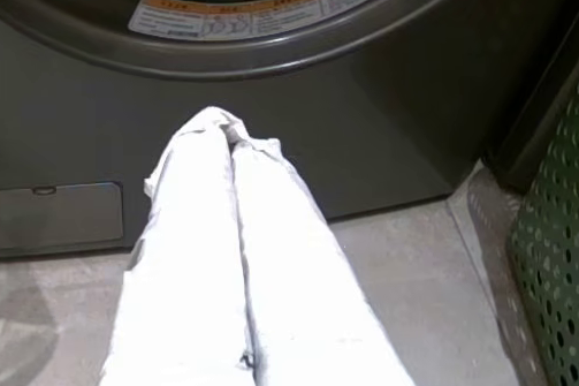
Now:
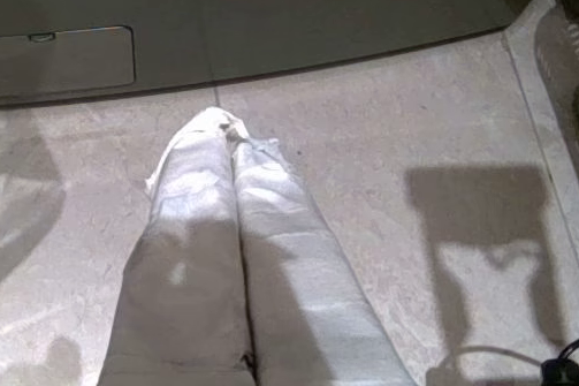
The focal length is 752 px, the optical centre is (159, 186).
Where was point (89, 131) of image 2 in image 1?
[81, 282]
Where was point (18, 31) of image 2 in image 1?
[25, 185]
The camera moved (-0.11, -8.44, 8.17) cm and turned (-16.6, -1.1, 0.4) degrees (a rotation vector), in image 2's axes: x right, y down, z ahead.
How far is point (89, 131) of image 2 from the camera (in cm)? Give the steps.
Match in image 1: (81, 282)
Lens distortion: small
Without the rotation = (81, 282) rotated by (16.6, 1.1, -0.4) degrees = (95, 63)
Shift in y = 63 - 131 = -68 px
Pixels from centre = 63 - 186 = -123 px
Depth = (focal length × move down - pixels from centre × move ahead) / shift = (752 × (-8.44) - (-123) × 8.17) / (-68) = (-6346.88 - (-1004.91)) / (-68) = -5341.97 / (-68) = 78.6 cm
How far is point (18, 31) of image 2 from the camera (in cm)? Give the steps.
Match in image 1: (25, 185)
Lens distortion: small
Without the rotation = (25, 185) rotated by (16.6, 1.1, -0.4) degrees = (34, -38)
Shift in y = -38 - 31 = -69 px
Pixels from centre = -38 - 186 = -224 px
Depth = (focal length × move down - pixels from centre × move ahead) / shift = (752 × (-8.44) - (-224) × 8.17) / (-69) = (-6346.88 - (-1830.08)) / (-69) = -4516.8 / (-69) = 65.5 cm
